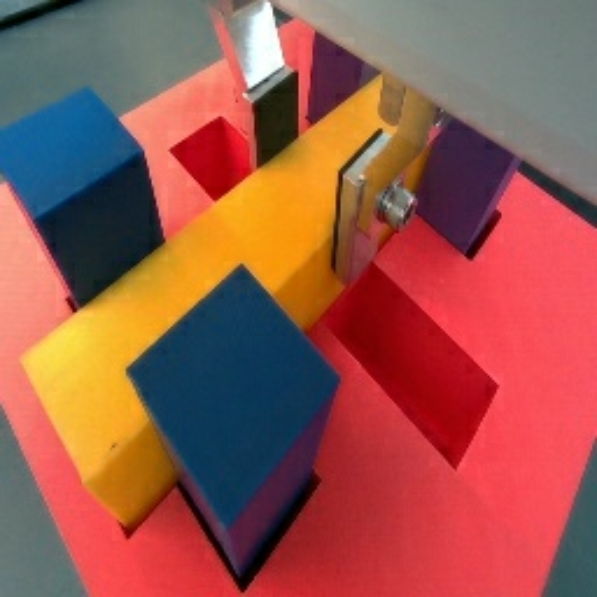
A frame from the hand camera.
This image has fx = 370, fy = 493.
Can you tell if pixel (122,332) is more than 6.7 in away from the camera? -> no
Distance of pixel (537,521) from the lens? No need to be exact. Tell me briefly. -> Looks like 5 in.
Which is further off, pixel (57,502) or pixel (542,201)? Tell me briefly. -> pixel (542,201)
what is distance of pixel (404,327) to the camera
No need to be exact. Tell me briefly. -> About 6 in.
Going by depth from the camera, is pixel (190,234) the nearer one relative to pixel (31,262)? -> yes
Next, the distance between pixel (537,521) and pixel (31,262). No need to be exact. Answer in a sentence. -> My estimate is 8 in.
Give the 3D distance separating pixel (57,502) and pixel (190,234). No need to be exact. Tell me briefly. -> approx 3 in
